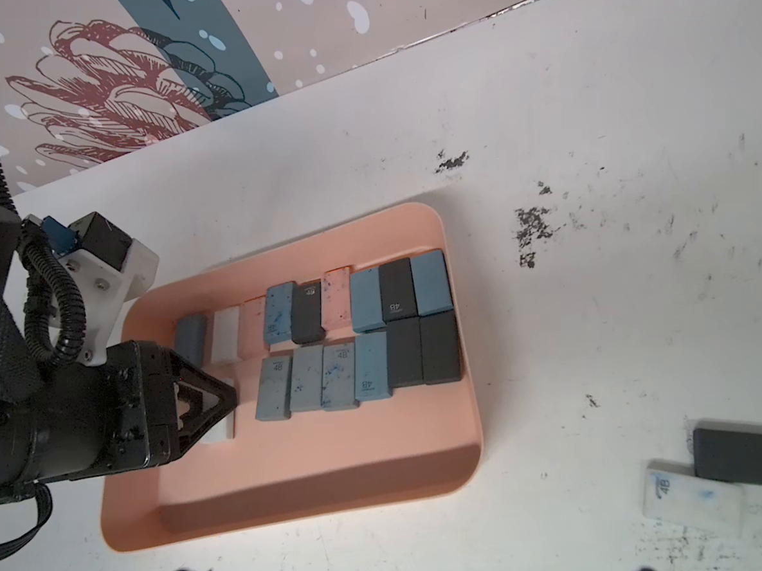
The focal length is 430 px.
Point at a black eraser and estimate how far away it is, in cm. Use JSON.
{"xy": [745, 457], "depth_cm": 23.0}
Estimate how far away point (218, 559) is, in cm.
30.9
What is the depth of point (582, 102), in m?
0.339
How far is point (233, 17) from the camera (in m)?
0.412
